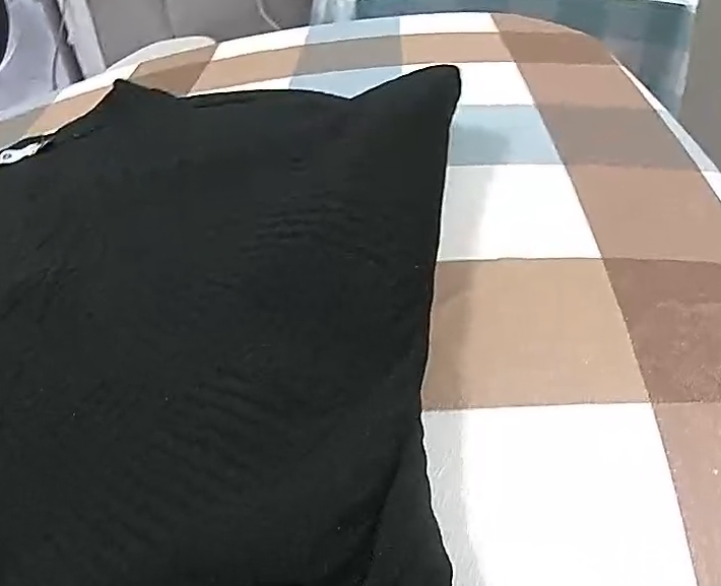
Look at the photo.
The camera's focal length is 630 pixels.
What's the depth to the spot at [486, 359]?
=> It's about 7.5 in away.
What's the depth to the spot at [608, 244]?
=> It's about 9.1 in away.
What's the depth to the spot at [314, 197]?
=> It's about 9.6 in away.
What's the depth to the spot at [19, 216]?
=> It's about 12.0 in away.
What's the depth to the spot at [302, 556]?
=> It's about 5.0 in away.
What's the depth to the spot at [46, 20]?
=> It's about 69.1 in away.
